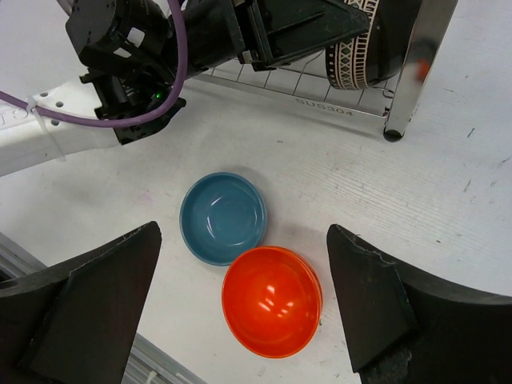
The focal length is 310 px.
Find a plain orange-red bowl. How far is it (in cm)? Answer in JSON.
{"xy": [270, 292], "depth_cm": 34.8}
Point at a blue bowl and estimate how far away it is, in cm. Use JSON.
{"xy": [222, 215], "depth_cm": 43.1}
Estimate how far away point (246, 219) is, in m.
0.42
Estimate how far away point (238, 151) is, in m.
0.44
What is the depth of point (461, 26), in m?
0.36
